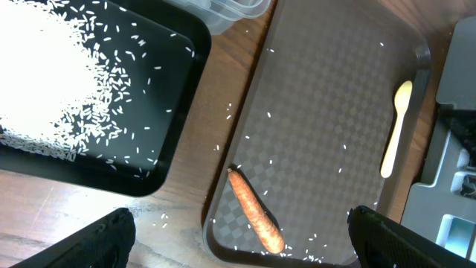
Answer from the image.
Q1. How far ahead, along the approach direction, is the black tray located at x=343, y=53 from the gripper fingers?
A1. I'd say 0.297 m.

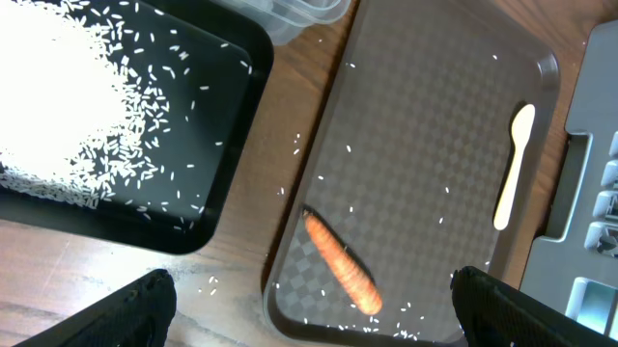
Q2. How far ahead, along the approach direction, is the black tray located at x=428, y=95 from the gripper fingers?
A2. I'd say 0.278 m.

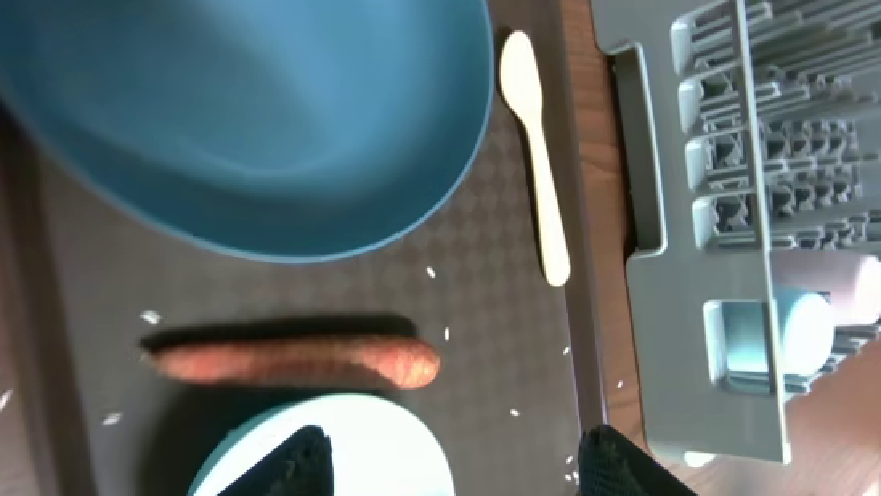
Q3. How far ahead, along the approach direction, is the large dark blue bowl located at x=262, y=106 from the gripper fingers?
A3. I'd say 0.175 m.

